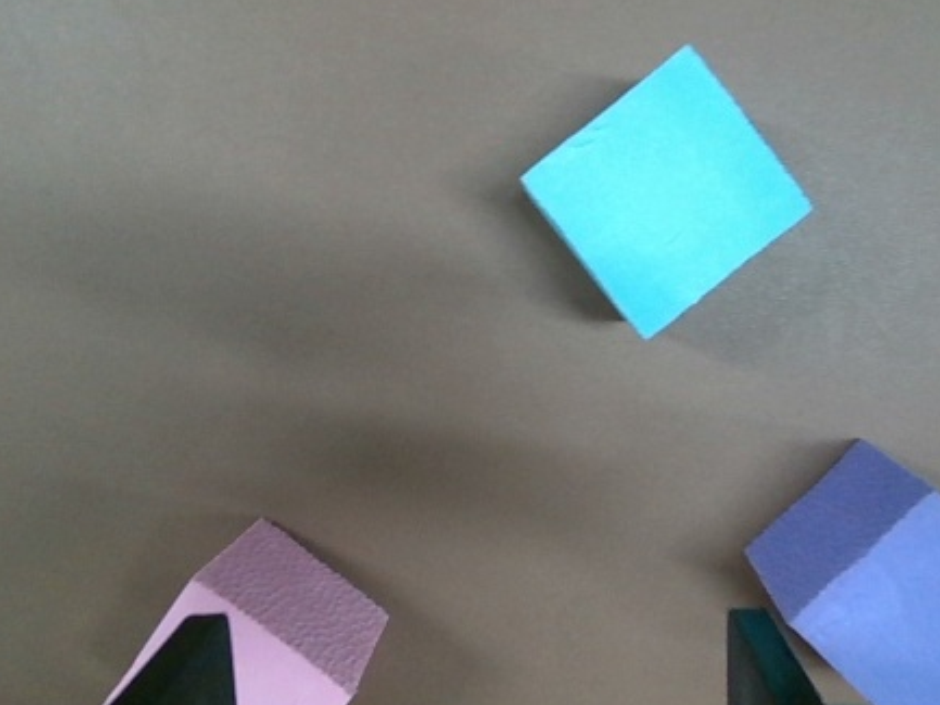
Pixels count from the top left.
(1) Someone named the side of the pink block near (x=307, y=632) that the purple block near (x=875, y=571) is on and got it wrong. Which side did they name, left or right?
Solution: left
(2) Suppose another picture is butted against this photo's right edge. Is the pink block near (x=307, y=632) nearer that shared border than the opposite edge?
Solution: no
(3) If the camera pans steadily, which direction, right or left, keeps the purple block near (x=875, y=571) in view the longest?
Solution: right
